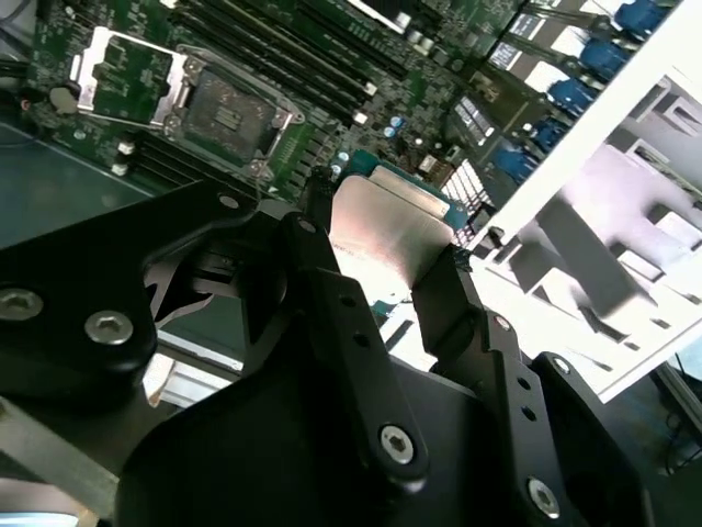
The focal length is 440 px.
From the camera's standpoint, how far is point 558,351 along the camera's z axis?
1.640ft

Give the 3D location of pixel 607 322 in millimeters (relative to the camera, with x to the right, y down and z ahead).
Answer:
(170, 40, 285)

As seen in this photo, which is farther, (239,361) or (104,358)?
(239,361)

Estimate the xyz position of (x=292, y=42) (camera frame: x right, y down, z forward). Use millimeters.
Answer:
(-40, -156, 309)

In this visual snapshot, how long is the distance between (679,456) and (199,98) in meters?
2.620

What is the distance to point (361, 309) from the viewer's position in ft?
0.280

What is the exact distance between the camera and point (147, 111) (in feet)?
1.102

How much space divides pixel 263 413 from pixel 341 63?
299mm

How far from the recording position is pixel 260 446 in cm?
6.2

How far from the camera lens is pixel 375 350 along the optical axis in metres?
0.077

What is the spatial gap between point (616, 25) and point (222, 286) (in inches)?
8.55

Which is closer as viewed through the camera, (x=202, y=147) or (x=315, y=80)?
(x=315, y=80)

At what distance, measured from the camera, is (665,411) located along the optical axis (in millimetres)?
1850

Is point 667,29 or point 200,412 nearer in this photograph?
point 200,412

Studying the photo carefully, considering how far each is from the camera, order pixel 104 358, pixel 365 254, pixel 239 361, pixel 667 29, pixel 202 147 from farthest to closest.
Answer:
pixel 202 147 → pixel 239 361 → pixel 667 29 → pixel 365 254 → pixel 104 358

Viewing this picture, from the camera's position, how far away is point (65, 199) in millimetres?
311

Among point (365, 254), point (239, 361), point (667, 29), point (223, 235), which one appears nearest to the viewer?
point (223, 235)

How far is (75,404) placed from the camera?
60 millimetres

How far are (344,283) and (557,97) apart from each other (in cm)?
18.5

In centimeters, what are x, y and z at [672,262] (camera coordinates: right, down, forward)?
(31.7, 0.1, 42.1)

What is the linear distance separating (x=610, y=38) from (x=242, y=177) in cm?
27.0

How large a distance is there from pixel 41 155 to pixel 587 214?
0.462 metres

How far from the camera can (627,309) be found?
10.86 inches
